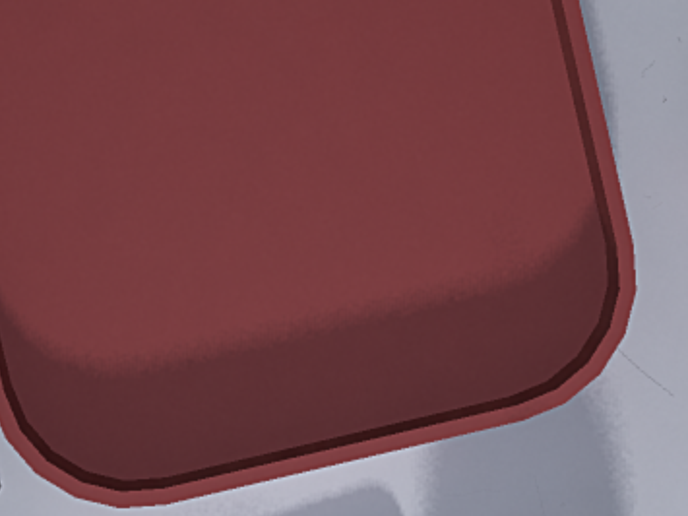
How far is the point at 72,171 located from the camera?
1.736 feet

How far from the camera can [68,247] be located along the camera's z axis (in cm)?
53.1

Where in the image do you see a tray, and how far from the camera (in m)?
(268,134), 0.533 m

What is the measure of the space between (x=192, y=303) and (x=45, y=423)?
2.60 inches

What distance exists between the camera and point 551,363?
54.6cm

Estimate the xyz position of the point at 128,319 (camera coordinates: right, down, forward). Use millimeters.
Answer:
(-74, 21, 535)

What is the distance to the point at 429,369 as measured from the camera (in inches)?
21.38

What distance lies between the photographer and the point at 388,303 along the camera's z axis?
0.540 m

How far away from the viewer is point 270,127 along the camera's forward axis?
1.747 feet

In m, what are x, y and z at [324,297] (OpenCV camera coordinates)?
(-0.007, 0.014, 0.539)

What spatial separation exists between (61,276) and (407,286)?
12.0cm

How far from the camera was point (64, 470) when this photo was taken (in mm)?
523

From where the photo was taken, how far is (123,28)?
0.526 meters
